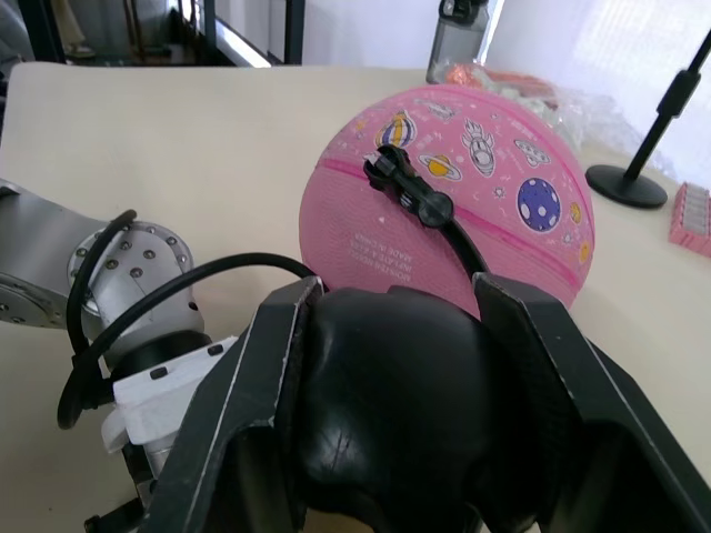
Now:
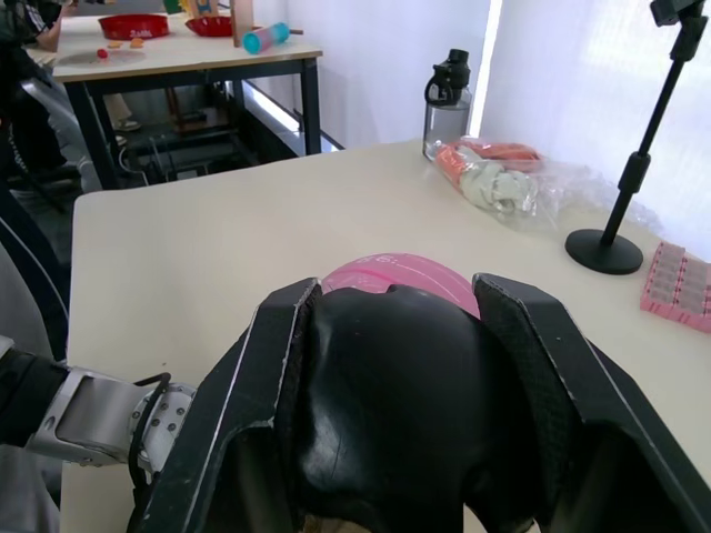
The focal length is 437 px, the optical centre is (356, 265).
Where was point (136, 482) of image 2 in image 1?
[76, 346]
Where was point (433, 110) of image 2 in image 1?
[446, 28]
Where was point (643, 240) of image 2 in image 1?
[664, 182]
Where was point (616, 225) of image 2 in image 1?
[645, 156]
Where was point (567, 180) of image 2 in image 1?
[589, 111]
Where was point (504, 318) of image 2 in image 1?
on the gripper
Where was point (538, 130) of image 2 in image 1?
[549, 70]
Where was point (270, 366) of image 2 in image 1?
on the gripper
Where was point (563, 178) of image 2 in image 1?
[585, 108]
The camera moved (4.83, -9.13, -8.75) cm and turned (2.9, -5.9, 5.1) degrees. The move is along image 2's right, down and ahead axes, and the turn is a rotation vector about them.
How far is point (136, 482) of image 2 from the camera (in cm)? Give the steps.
Same point in image 1: (76, 346)
Lens distortion: small
Without the rotation = (76, 346) rotated by (-2.9, 5.9, -5.1) degrees = (142, 385)
Shift in y = 385 - 482 = -97 px
Pixels from centre = 385 - 265 = 120 px
Depth = (focal length * move down - pixels from centre * move ahead) / shift = (437 * (-9.13) - 120 * (-8.75)) / (-97) = (-3989.81 - (-1050)) / (-97) = -2939.81 / (-97) = 30.3 cm
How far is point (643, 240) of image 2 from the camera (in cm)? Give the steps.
Same point in image 1: (664, 182)
Lens distortion: small
Without the rotation = (664, 182) rotated by (-2.9, 5.9, -5.1) degrees = (724, 168)
Shift in x = 724 - 643 = 81 px
Pixels from centre = 724 - 356 = 368 px
Depth = (focal length * move right - pixels from centre * move ahead) / shift = (437 * 4.83 - 368 * (-8.75)) / 81 = (2110.71 - (-3220)) / 81 = 5330.71 / 81 = 65.8 cm
